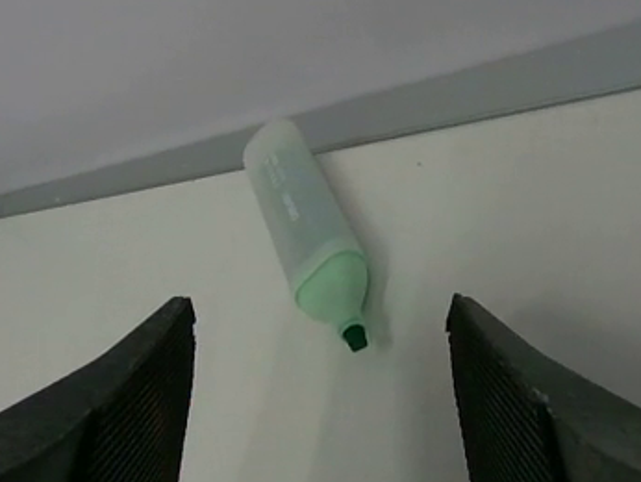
I'd like the distance from the camera to the spot at pixel column 269, row 197. Answer in cm. Reply in plain English.
From where the picture was taken, the spot at pixel column 269, row 197 is about 22.9 centimeters away.
Tell me the distance between the spot at pixel column 406, row 280 and the spot at pixel column 80, row 473. Answer in cm. Reply in plain English.
The Euclidean distance from the spot at pixel column 406, row 280 to the spot at pixel column 80, row 473 measures 11.7 centimeters.
Depth of the spot at pixel column 406, row 280 from the viewer (cm)? Reply in plain English.
Measured from the camera, the spot at pixel column 406, row 280 is 18.7 centimeters away.
At what distance from the camera does the spot at pixel column 580, row 325 appear (cm)? Reply in plain English.
Measured from the camera, the spot at pixel column 580, row 325 is 14.7 centimeters away.
